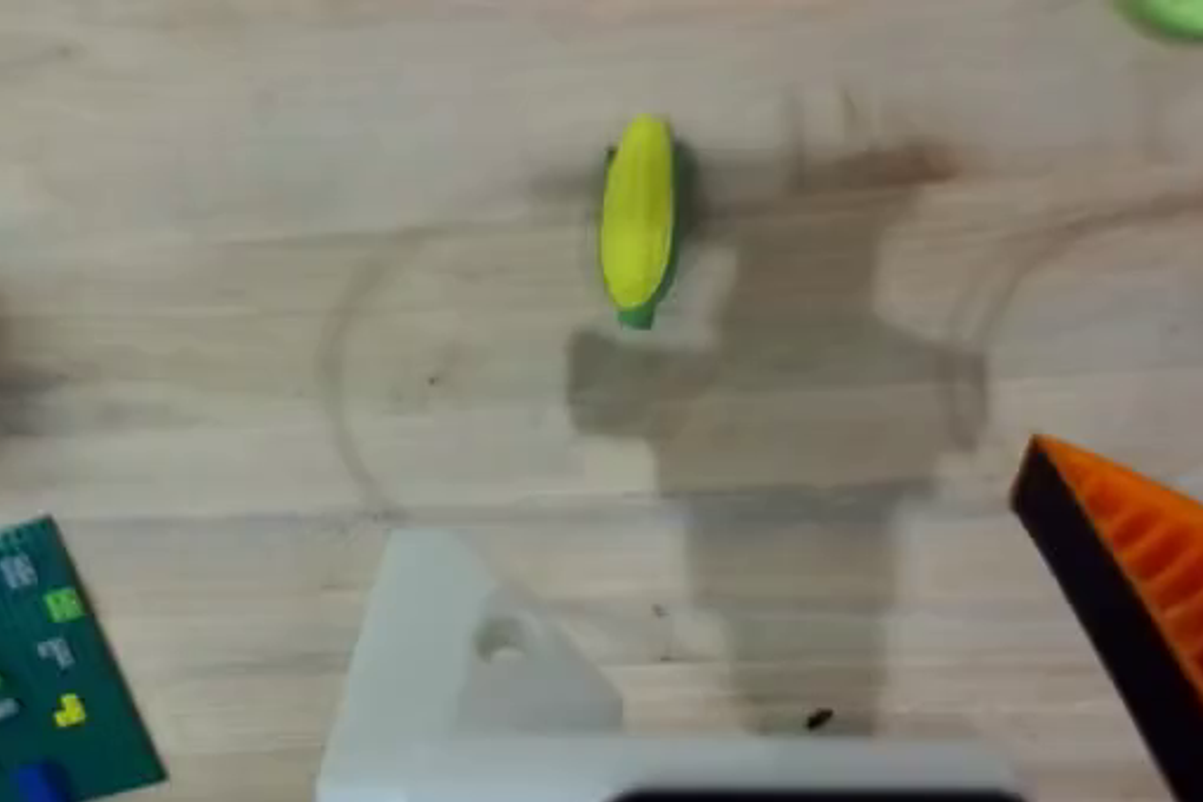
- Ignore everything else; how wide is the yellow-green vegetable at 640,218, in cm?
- 3.5 cm
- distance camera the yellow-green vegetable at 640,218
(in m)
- 0.364 m
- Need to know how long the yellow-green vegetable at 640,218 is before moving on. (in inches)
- 3.5 in
